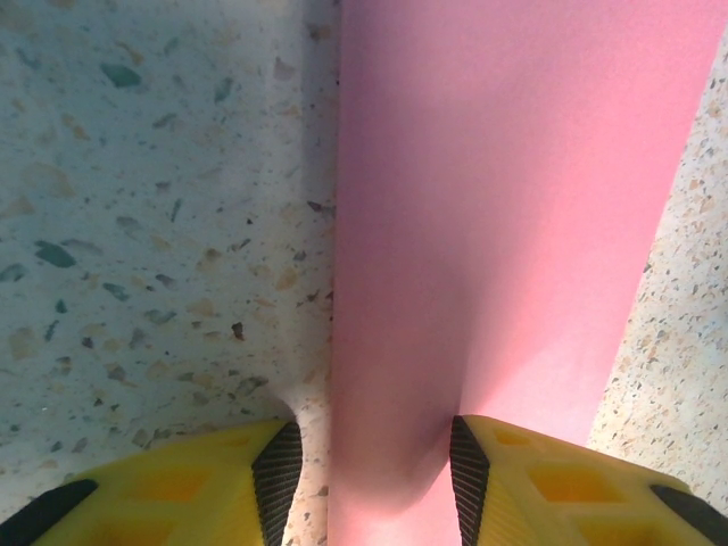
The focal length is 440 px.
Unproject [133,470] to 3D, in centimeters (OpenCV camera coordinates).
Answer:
(-3.4, 2.9, 6.5)

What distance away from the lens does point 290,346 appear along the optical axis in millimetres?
83

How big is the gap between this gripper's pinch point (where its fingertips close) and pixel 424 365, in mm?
19

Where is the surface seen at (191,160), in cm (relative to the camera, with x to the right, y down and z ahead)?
(-2.5, -1.6, 6.4)

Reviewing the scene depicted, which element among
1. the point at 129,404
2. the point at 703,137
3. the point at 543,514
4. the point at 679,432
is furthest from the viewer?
the point at 679,432

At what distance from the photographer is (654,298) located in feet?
0.399

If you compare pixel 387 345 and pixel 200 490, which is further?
pixel 387 345

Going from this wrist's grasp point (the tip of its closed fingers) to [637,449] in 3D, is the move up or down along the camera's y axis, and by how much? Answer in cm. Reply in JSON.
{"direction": "down", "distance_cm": 2.8}

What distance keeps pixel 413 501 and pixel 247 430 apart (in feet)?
0.179

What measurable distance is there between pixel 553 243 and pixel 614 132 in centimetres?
2.6

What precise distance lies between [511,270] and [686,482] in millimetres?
159

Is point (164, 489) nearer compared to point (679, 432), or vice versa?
point (164, 489)

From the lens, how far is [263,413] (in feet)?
0.283

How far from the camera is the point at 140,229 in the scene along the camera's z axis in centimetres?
6.5

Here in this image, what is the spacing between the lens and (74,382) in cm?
7.0

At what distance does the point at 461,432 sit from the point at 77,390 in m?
0.067

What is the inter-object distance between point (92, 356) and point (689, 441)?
200 mm

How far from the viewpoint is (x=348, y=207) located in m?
0.076

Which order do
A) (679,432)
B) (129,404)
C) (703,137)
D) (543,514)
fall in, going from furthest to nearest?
(679,432), (703,137), (129,404), (543,514)

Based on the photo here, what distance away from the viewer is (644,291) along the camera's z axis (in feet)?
0.389

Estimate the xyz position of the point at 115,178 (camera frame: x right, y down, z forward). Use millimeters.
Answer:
(-35, -13, 61)

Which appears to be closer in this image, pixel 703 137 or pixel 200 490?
pixel 200 490

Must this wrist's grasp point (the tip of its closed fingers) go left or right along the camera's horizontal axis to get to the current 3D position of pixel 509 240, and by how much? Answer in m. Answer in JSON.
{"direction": "right", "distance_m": 0.029}

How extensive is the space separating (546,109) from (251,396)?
0.255 feet

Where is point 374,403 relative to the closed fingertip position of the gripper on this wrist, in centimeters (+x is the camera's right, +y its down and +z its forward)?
(0.1, -0.6, 0.1)

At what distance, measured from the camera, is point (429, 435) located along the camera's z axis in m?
0.104

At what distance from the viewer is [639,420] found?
0.476 feet
